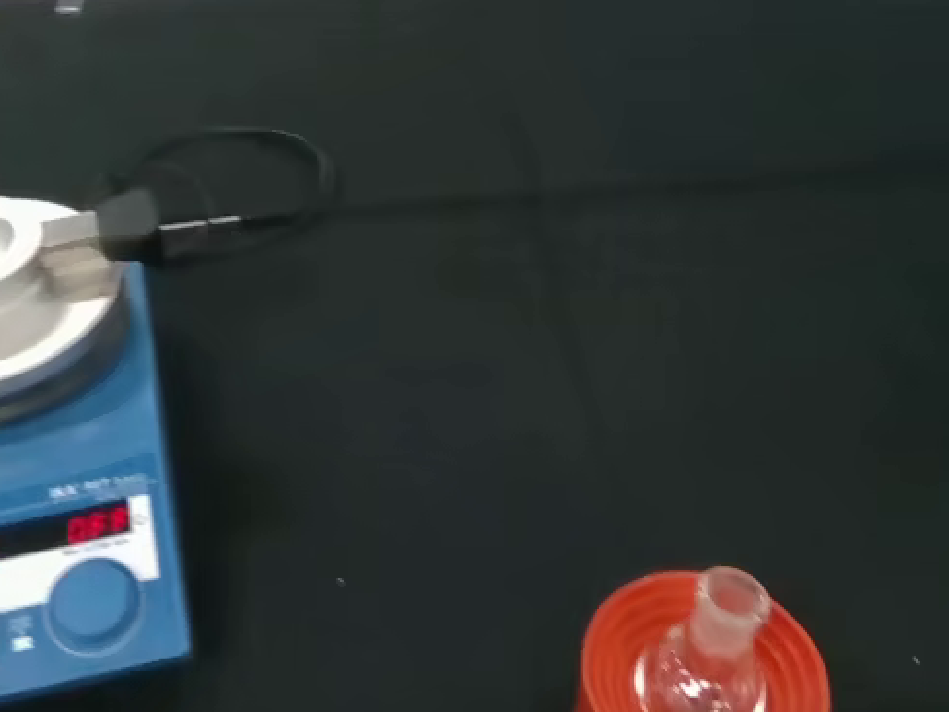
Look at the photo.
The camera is 47.7 centimeters above the table.
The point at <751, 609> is 9.7 centimeters above the table.
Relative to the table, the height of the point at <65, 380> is 6.6 centimeters.
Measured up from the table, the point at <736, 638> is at 8.5 centimeters.
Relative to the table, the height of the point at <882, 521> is 0.0 centimeters.
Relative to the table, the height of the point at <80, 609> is 4.4 centimeters.
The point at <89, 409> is 5.6 centimeters above the table.
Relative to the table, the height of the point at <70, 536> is 4.6 centimeters.
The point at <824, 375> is 0.0 centimeters above the table.
